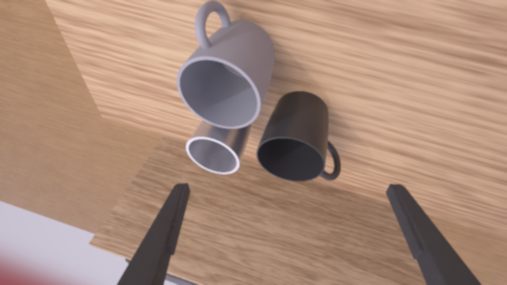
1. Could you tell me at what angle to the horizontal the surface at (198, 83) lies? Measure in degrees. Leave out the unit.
87
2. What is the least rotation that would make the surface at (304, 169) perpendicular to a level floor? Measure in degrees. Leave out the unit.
1
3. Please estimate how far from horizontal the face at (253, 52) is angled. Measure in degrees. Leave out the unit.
87
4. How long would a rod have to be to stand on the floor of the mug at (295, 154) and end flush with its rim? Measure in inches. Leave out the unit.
3.4
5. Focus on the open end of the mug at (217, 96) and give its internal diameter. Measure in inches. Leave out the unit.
3.3
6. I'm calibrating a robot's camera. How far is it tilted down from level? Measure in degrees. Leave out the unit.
39
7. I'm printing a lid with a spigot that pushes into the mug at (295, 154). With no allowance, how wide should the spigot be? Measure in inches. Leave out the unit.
3.2
